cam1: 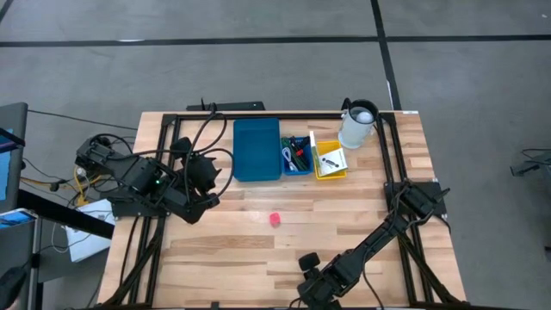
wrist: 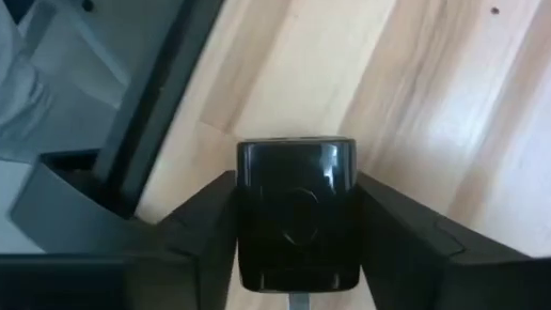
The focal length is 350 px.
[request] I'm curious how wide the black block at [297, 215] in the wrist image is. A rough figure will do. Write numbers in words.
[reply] three centimetres
